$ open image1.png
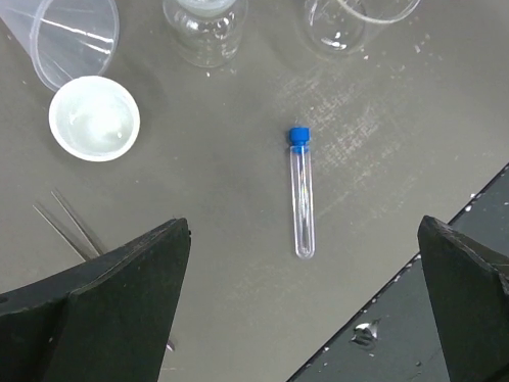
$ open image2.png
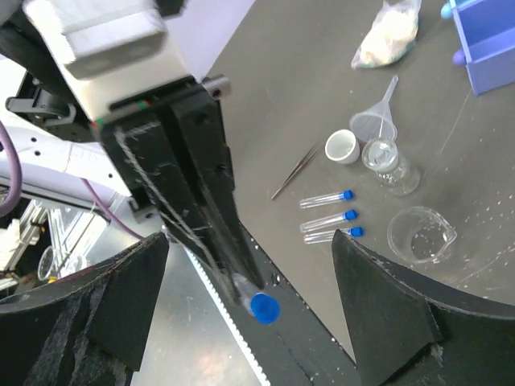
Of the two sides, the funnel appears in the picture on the right.
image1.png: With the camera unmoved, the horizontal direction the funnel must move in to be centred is right.
